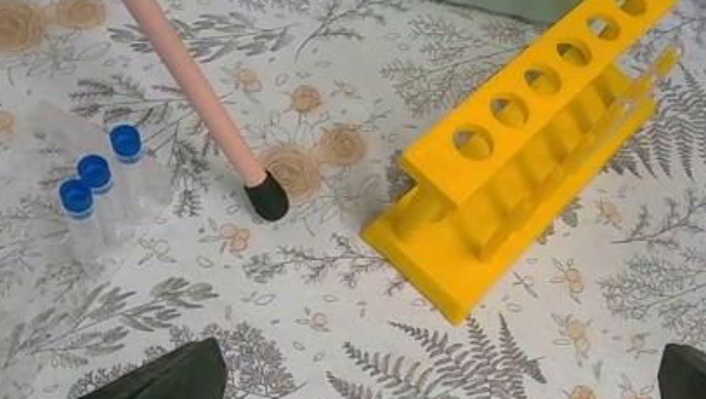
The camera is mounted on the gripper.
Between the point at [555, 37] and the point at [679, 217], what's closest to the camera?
point at [555, 37]
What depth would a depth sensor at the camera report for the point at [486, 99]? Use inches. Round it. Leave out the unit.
15
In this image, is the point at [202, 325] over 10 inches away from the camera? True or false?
true
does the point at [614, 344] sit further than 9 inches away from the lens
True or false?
true
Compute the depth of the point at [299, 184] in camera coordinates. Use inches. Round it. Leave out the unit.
18
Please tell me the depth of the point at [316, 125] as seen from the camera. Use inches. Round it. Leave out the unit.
19
